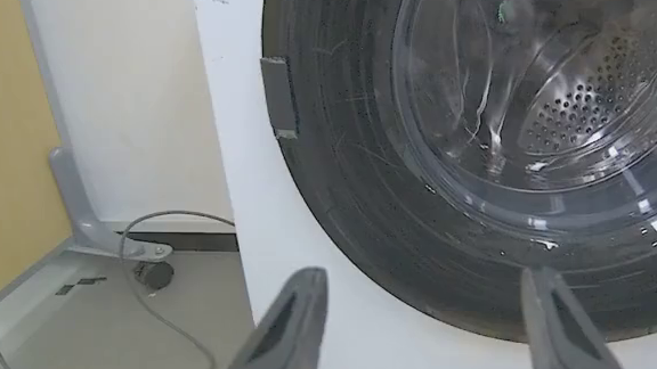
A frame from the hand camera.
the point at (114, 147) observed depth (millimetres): 1197
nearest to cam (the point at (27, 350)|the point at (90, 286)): point at (27, 350)
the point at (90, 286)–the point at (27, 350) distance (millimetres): 196
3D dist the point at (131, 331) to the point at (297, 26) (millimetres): 759
